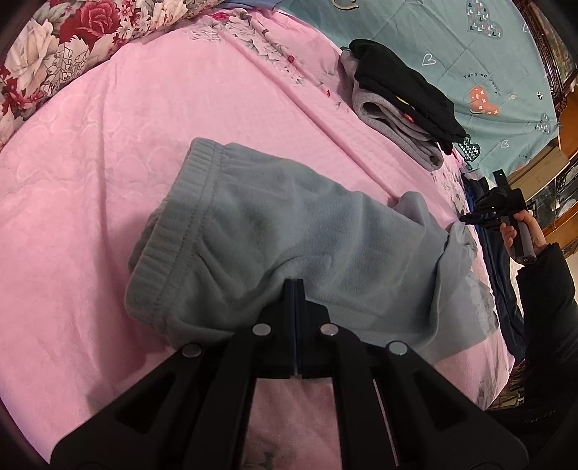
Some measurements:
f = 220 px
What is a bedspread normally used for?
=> Covering a bed
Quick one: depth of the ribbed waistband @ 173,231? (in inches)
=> About 3.2 in.
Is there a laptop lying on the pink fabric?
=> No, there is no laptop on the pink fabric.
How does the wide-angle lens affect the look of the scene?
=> It bends and distorts it, especially near the edges
